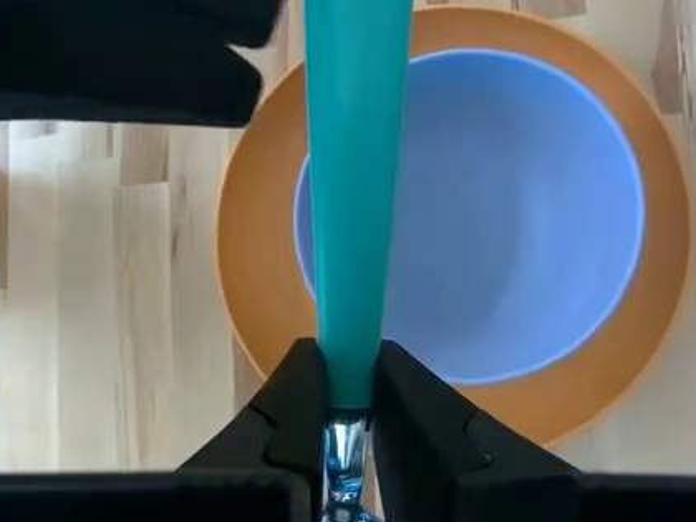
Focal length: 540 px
distance camera to the spot at pixel (408, 385): 8.5 centimetres
Euclidean distance the spot at pixel (527, 521) to the spot at pixel (408, 385): 3.7 centimetres
nearer item, the spot at pixel (522, 128) vs the spot at pixel (527, 521): the spot at pixel (527, 521)
the spot at pixel (363, 431) z distance from camera: 9.9 centimetres
